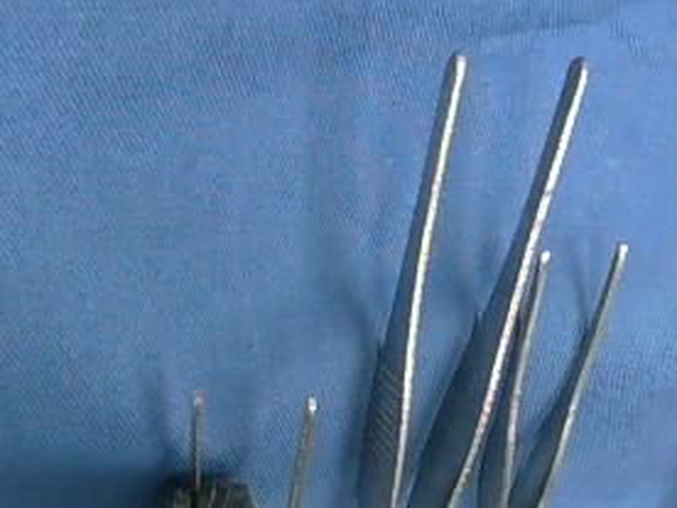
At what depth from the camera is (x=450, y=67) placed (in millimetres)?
137

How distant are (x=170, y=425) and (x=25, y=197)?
0.135ft

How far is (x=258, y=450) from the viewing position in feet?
0.491

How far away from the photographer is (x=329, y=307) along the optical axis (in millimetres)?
148

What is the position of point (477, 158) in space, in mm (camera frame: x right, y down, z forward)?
(21, -14, 153)

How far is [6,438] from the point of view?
0.128 meters

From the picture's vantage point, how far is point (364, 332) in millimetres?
153

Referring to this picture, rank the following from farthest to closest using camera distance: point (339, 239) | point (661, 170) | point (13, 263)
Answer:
point (661, 170), point (339, 239), point (13, 263)

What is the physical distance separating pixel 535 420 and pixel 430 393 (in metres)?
0.026

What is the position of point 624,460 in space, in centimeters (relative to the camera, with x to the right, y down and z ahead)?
(5.7, 4.1, 19.4)

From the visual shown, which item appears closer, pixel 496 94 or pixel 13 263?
pixel 13 263

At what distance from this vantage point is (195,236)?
134 millimetres

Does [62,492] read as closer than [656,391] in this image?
Yes

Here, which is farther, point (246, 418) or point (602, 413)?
point (602, 413)

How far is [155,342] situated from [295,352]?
0.023 m

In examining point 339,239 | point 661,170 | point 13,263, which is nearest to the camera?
point 13,263

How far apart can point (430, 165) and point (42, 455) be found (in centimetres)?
7.1

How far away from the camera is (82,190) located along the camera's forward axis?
124mm

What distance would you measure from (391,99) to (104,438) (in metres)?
0.064

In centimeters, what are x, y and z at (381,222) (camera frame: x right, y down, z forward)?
(0.6, -0.4, 14.8)

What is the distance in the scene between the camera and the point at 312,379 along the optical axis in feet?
0.493

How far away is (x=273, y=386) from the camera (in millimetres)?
147

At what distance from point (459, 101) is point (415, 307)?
3.1cm
